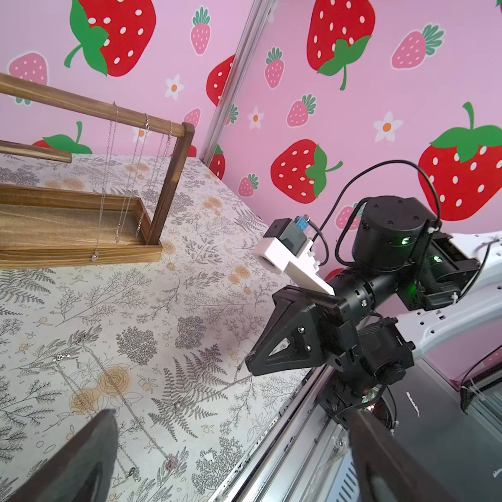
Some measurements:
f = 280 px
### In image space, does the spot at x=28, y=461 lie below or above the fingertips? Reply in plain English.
The spot at x=28, y=461 appears below the fingertips in the picture.

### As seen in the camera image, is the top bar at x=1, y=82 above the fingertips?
Yes.

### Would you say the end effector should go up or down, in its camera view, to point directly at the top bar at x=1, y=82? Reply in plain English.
The gripper should go up.

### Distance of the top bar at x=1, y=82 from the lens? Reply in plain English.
It's roughly 11.0 inches from the lens.

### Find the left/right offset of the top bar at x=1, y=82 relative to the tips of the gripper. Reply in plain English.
I'd say 9.4 inches to the left.

